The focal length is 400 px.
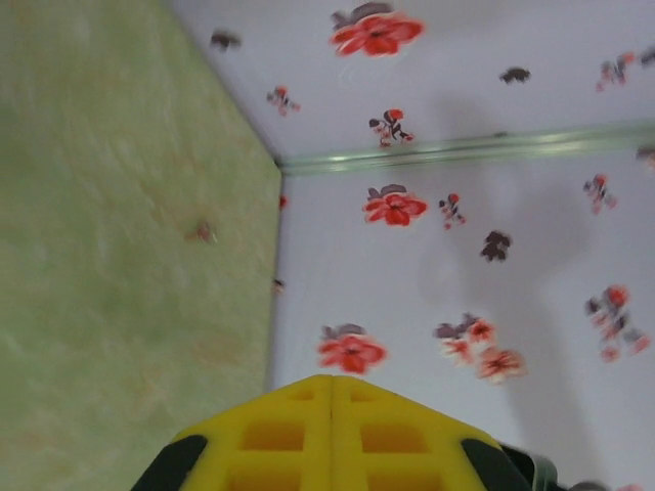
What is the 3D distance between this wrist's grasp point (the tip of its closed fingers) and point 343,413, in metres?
0.024

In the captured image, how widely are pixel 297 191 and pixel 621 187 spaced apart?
58.2 centimetres

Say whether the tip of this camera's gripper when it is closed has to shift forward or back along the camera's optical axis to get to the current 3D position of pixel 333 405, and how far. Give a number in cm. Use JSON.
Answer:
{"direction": "back", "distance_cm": 2.1}

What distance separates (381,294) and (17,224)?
557mm

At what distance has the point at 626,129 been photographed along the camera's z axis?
0.685 metres

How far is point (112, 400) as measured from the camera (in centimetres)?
33.6

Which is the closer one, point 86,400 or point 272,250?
point 86,400

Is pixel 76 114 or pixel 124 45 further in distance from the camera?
pixel 124 45

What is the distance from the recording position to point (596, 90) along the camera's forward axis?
0.612 meters

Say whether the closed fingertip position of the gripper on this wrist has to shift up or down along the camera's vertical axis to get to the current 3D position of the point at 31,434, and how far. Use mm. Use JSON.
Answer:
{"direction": "down", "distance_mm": 97}

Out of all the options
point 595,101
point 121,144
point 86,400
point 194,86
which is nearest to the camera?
point 86,400

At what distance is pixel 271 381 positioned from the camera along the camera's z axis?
714 millimetres

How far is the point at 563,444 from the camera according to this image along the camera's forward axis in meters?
0.596

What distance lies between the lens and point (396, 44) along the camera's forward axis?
53.5 cm

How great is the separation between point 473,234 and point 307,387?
2.258ft

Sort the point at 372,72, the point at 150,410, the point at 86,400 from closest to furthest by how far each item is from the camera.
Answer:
the point at 86,400
the point at 150,410
the point at 372,72

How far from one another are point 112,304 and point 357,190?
0.533 meters

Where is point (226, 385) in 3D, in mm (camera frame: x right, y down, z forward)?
(-135, 187, 535)

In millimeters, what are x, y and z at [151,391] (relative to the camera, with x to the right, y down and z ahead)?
(-170, 142, 388)

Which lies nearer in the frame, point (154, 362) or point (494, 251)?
point (154, 362)

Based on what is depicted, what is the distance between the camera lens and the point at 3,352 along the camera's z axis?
251 mm

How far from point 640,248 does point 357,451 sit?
0.778 meters

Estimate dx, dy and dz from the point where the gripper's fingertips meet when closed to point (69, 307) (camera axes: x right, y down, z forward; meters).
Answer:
(-0.195, 0.017, 0.204)

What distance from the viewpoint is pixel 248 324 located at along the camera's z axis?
0.608 meters

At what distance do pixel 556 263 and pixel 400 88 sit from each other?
1.276 feet

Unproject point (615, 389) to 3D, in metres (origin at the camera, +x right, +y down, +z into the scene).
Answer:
(0.436, 0.218, 0.602)

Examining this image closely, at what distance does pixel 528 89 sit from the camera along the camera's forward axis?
61.3cm
